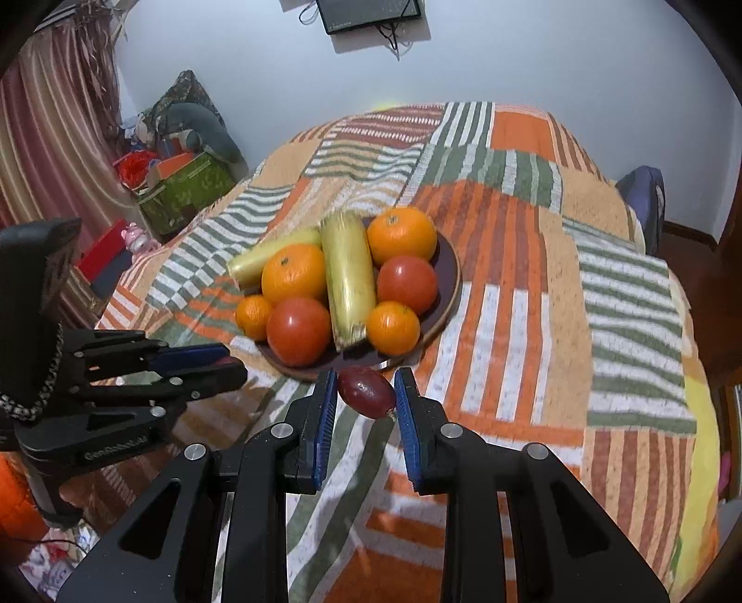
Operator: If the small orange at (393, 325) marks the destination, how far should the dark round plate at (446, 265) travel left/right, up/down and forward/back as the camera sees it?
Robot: 5.1cm to the left, 4.5cm down, 5.5cm back.
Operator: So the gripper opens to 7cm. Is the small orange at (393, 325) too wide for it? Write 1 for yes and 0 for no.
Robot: 0
